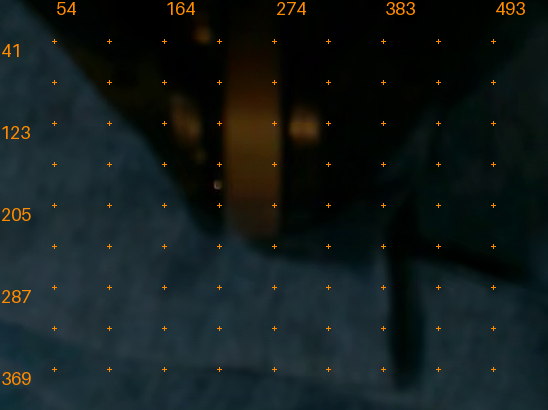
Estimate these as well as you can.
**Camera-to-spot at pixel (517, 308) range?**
~4.4 inches

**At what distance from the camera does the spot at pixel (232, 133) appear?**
~3.8 inches

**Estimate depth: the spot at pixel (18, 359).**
~4.9 inches

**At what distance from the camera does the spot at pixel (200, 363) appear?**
~4.7 inches

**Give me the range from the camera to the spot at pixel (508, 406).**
~4.4 inches

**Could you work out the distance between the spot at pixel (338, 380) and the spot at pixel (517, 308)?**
~1.2 inches

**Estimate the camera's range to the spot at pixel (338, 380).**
~4.5 inches

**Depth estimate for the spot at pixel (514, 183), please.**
~4.3 inches

